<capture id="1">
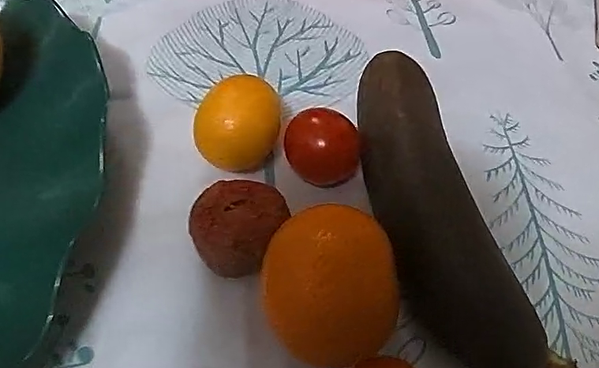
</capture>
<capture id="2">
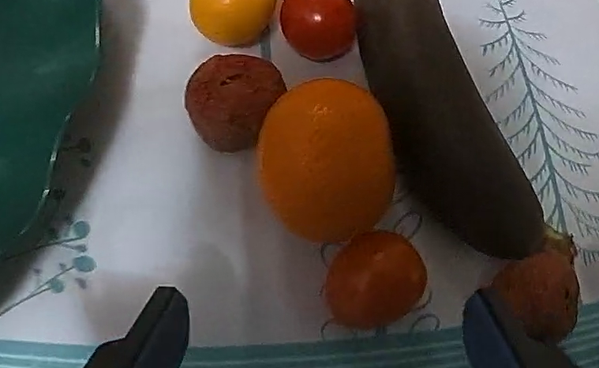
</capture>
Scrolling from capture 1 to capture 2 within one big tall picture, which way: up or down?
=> down
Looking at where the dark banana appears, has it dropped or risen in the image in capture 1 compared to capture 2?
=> dropped
